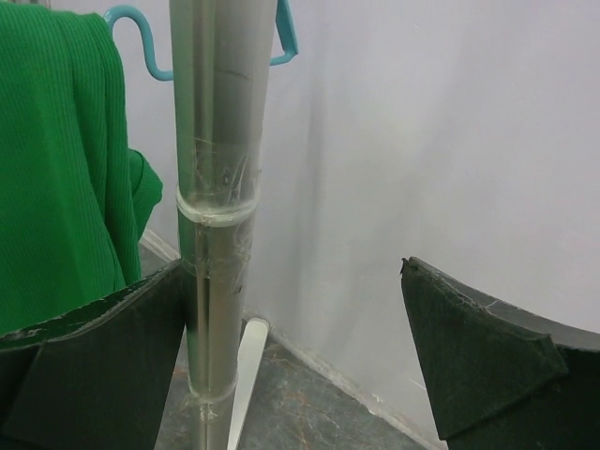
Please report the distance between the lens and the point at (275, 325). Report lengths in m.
0.477 metres
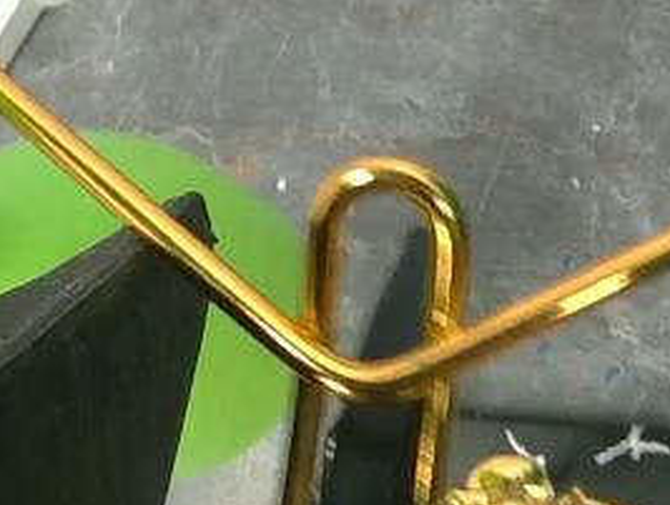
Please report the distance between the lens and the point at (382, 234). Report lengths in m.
0.408 metres
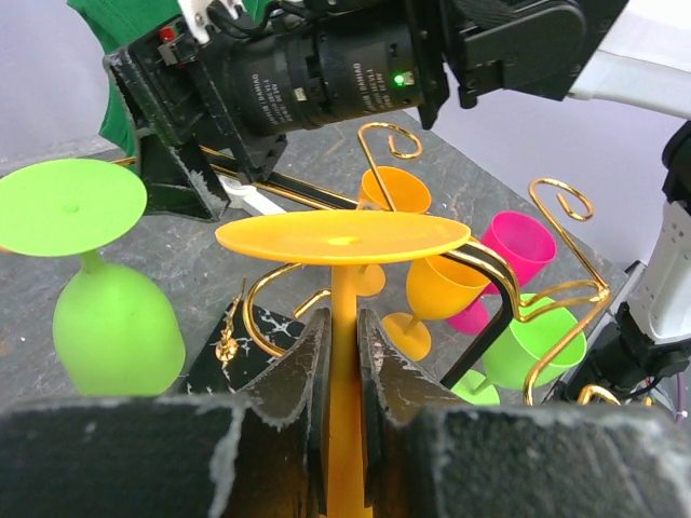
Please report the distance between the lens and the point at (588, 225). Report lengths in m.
0.841 metres
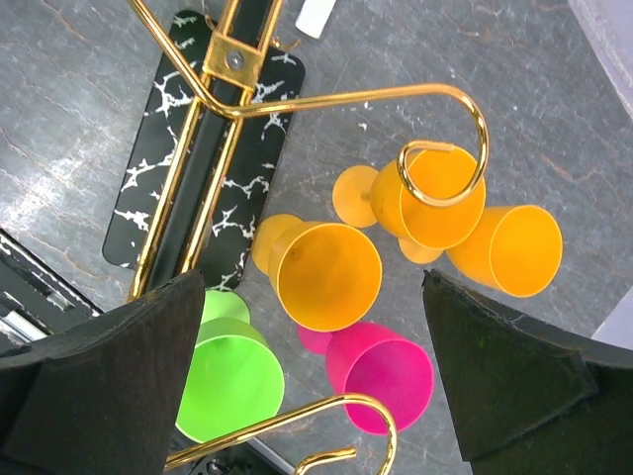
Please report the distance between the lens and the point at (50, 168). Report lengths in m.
0.371 metres
